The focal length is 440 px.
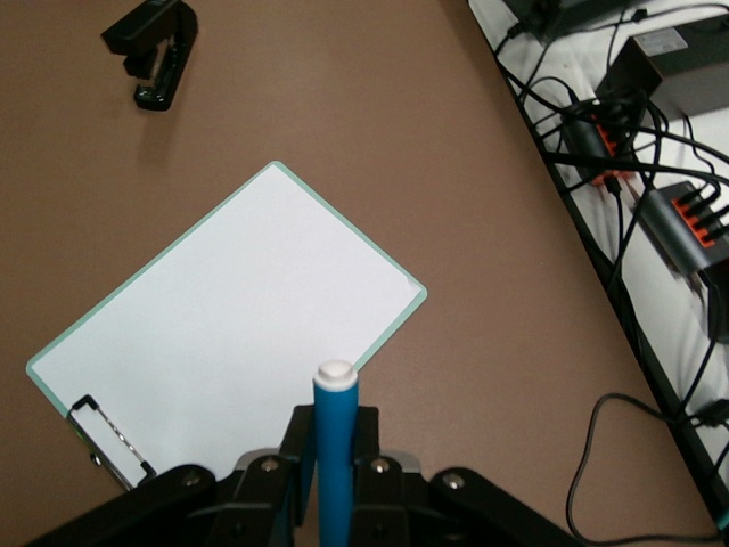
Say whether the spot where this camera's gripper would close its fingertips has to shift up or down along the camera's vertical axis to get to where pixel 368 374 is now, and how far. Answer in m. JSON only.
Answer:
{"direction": "down", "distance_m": 0.031}

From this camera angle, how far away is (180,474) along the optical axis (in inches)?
4.38

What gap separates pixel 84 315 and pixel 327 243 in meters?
0.239

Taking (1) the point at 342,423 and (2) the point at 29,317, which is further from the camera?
(2) the point at 29,317

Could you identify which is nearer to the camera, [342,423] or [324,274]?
[342,423]

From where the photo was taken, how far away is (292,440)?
134 millimetres

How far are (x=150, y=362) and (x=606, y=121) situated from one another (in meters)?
0.499

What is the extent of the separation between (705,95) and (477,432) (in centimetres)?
46.2

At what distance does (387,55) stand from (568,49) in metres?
0.236

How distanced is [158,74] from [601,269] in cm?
53.3

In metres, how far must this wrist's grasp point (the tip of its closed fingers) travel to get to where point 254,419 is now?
0.248

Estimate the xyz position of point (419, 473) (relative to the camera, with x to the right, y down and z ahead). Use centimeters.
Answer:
(1.5, 5.6, 12.3)

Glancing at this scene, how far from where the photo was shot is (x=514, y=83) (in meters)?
0.540

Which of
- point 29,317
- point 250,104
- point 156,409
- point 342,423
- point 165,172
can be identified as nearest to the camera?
point 342,423

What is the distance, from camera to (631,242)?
0.473 metres

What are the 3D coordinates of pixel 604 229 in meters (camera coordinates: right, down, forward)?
(0.258, -0.050, 0.476)

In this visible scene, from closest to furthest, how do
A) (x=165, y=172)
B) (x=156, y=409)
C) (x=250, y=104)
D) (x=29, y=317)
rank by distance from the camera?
(x=156, y=409) → (x=29, y=317) → (x=165, y=172) → (x=250, y=104)

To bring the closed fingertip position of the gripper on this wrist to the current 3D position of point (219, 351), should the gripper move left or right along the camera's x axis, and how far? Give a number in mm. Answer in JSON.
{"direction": "left", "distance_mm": 125}

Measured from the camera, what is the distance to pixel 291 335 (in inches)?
16.26

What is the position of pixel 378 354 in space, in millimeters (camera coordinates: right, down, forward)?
(11, 74, 411)

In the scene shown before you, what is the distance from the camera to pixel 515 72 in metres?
0.543

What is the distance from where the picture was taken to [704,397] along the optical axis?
1.362 feet

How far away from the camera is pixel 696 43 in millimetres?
466

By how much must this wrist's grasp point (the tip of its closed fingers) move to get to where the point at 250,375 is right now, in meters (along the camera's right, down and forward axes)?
(-0.095, 0.031, 0.235)

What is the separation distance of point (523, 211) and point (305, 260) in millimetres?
237

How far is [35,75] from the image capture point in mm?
508

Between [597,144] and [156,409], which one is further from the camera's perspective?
[597,144]
